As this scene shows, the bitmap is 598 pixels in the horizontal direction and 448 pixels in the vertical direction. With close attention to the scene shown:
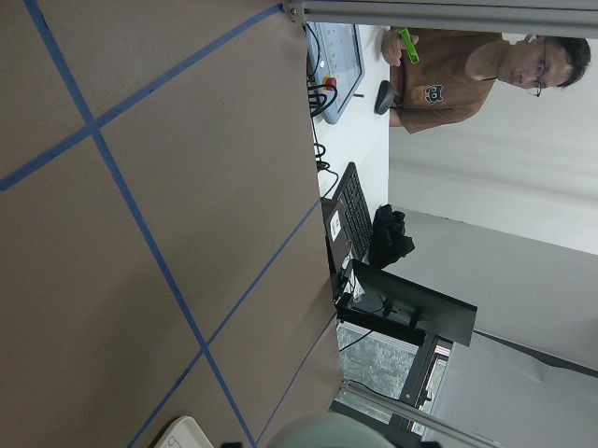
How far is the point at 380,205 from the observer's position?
166.7cm

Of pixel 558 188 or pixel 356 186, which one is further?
pixel 558 188

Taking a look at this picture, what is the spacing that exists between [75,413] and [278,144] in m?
0.47

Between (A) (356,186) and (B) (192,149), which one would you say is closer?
(B) (192,149)

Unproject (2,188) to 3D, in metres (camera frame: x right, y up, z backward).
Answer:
(-0.246, 0.031, -0.358)

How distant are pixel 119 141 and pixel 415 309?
0.97 meters

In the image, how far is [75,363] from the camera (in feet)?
1.54

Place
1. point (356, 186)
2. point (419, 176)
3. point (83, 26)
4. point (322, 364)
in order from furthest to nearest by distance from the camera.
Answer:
point (419, 176)
point (356, 186)
point (322, 364)
point (83, 26)

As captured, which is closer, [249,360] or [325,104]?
[249,360]

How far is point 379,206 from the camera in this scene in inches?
65.25

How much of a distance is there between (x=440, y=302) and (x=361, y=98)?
59.7 centimetres

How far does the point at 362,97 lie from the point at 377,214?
1.768 ft

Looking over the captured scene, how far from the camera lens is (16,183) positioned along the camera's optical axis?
367 millimetres

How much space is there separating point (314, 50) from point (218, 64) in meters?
0.40

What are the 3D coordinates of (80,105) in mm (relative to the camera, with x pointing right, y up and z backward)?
(-201, 112, -399)

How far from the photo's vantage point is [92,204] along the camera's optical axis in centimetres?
43.6

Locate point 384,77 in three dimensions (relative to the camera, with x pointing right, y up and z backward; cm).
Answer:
(26.7, 46.3, -135.5)

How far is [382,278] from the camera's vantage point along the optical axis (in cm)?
110.9

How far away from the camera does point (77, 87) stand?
0.39 meters

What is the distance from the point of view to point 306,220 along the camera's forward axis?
87.9 centimetres

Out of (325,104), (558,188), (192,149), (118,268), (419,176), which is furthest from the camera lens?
(419,176)

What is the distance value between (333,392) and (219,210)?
37.44 inches

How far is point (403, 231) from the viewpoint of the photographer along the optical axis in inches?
67.03
